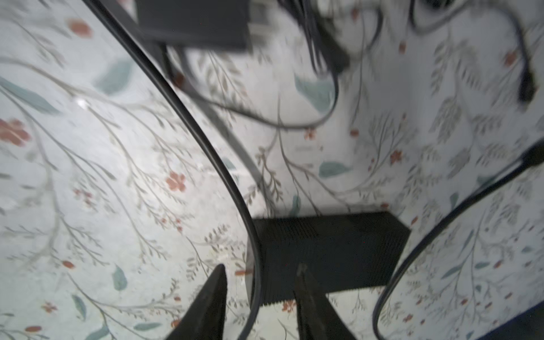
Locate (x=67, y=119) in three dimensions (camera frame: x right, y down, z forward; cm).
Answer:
(-11.1, -2.5, 10.8)

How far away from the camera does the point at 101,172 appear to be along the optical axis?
0.122 meters

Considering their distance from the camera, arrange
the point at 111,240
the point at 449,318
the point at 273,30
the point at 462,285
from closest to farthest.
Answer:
1. the point at 273,30
2. the point at 111,240
3. the point at 462,285
4. the point at 449,318

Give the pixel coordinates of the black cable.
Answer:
(250, 232)

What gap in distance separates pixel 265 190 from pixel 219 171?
45 mm

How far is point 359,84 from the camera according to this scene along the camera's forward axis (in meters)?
0.137

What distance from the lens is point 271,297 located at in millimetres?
159

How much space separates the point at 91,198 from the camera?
0.127 m

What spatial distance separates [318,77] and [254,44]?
1.85 inches

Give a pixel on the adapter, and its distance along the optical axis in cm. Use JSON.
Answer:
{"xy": [191, 23], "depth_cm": 8.4}

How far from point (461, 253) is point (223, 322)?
33.1 cm

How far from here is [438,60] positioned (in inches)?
5.62

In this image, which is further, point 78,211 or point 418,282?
point 418,282

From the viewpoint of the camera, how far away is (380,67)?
0.135 metres

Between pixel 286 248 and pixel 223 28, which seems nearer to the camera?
pixel 223 28

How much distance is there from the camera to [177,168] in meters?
0.131

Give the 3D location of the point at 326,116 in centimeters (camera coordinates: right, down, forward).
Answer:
(4.7, -3.4, 14.0)

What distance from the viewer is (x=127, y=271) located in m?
0.153

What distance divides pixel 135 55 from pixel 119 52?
0.040ft
